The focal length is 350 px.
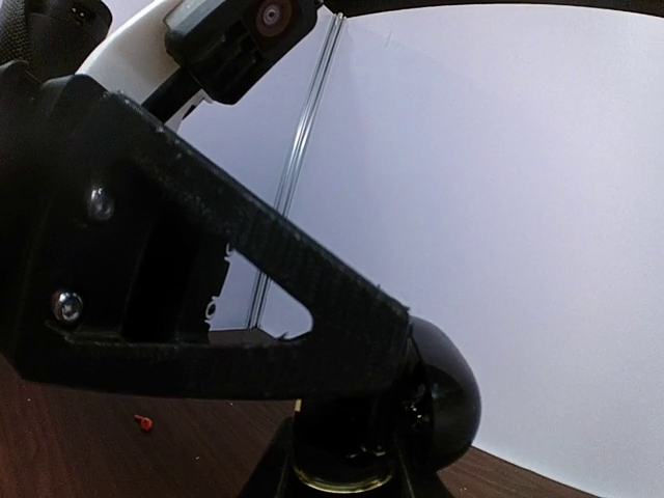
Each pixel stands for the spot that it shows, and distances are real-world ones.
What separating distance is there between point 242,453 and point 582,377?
0.56m

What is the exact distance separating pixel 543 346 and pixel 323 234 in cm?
55.3

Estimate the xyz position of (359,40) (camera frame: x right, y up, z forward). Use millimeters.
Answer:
(63, 576, 871)

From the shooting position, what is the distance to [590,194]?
1.694ft

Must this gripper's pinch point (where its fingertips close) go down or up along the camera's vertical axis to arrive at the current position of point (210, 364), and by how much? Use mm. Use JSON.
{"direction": "up", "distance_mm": 35}

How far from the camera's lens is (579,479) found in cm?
43.5

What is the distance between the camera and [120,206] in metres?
0.06

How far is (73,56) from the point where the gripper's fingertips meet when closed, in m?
0.18

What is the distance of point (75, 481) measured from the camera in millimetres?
237

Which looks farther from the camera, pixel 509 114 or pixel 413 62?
pixel 413 62

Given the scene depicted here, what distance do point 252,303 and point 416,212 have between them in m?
0.51

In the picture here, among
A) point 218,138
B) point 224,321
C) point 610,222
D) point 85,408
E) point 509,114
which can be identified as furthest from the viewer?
point 224,321

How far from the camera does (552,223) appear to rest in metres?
0.56

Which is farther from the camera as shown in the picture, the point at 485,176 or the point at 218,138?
the point at 218,138

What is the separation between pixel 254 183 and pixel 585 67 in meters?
0.81

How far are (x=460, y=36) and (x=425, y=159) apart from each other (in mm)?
325

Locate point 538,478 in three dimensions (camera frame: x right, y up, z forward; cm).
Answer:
(35.2, -40.5, 45.1)

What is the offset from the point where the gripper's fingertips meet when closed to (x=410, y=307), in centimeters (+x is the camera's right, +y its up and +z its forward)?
(14.8, -6.9, 60.8)

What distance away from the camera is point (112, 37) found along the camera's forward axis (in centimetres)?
8.2

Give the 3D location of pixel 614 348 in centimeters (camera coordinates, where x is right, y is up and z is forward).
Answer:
(47.8, -17.4, 45.7)

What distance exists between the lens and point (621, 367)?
1.451 ft

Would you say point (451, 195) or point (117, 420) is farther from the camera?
point (451, 195)

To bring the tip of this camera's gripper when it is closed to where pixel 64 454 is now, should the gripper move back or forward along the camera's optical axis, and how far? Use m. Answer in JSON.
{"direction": "forward", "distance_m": 0.171}

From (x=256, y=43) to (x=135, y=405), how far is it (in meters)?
0.50

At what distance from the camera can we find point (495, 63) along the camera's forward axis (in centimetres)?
64.1

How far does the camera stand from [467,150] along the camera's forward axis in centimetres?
66.9

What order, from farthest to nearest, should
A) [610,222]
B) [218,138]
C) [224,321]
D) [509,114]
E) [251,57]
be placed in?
[224,321] > [218,138] > [509,114] > [610,222] > [251,57]
